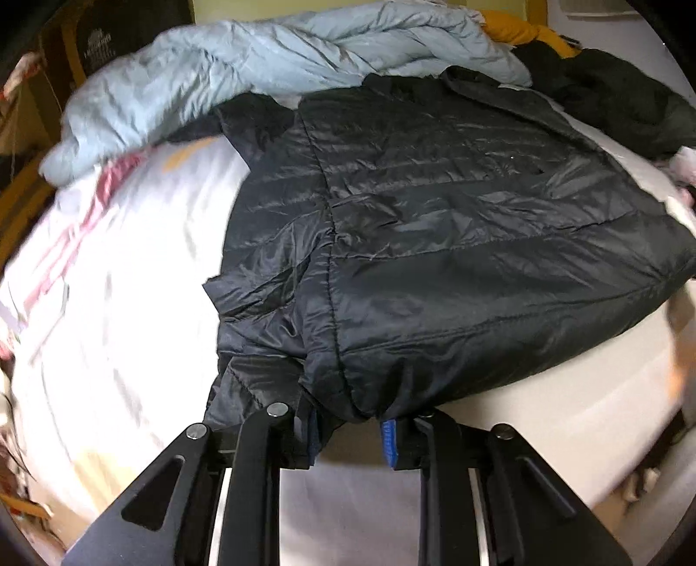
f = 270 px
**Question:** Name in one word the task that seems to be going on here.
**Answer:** Folding

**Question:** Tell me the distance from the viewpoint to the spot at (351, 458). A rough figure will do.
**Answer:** 12 centimeters.

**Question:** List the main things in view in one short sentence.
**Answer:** A black puffy jacket, a light blue quilted cover, other bunched fabrics, a white sheet and a two-fingered gripper are in view.

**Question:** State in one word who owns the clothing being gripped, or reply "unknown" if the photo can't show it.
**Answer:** Unknown

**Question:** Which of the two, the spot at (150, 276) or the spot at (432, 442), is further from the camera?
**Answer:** The spot at (150, 276).

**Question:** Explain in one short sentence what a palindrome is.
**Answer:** A palindrome is a word or phrase that reads the same forwards and backwards.

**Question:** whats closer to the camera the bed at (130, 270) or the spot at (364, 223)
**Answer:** The spot at (364, 223).

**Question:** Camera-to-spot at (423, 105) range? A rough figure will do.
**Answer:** 33 centimeters.

